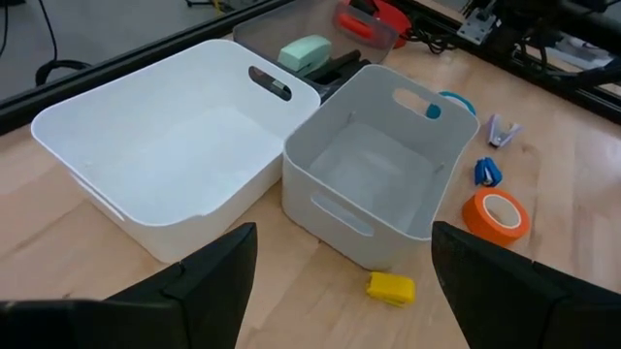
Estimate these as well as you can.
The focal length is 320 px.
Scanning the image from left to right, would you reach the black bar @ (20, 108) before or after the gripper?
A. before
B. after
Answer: A
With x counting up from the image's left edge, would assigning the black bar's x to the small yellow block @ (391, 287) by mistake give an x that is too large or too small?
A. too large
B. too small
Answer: B
